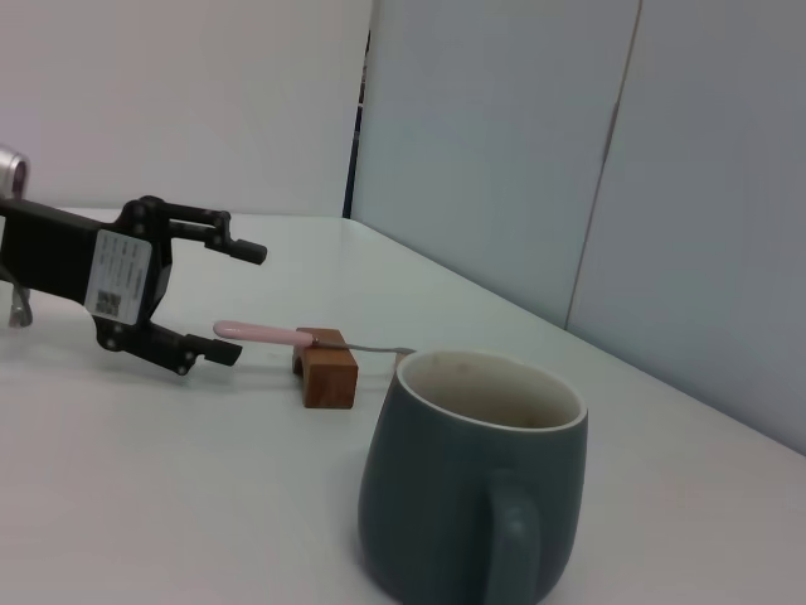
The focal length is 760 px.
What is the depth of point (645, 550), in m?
0.38
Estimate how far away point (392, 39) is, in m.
0.89
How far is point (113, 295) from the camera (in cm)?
42.3
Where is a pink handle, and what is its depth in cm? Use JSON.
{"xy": [233, 330], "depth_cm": 45.3}
